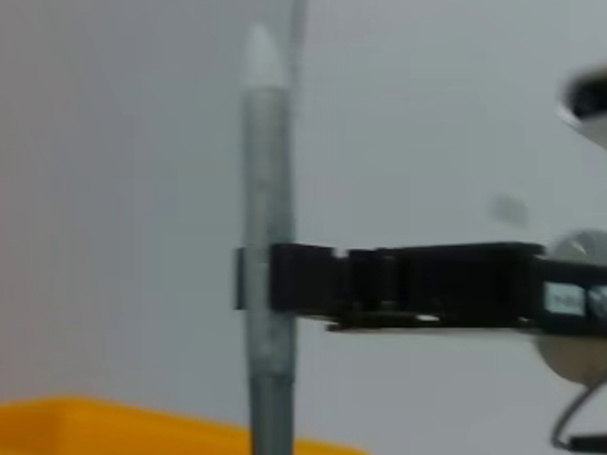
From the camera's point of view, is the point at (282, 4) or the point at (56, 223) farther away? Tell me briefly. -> It's the point at (282, 4).
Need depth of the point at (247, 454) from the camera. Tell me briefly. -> The depth is 53.2 cm.
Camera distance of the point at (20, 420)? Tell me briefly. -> Around 55.4 cm.
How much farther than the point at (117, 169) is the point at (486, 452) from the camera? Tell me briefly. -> Close to 13.7 cm.
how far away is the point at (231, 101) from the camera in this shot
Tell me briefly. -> Maybe 85.4 cm.
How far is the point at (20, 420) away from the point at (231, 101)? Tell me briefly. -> roughly 36.8 cm
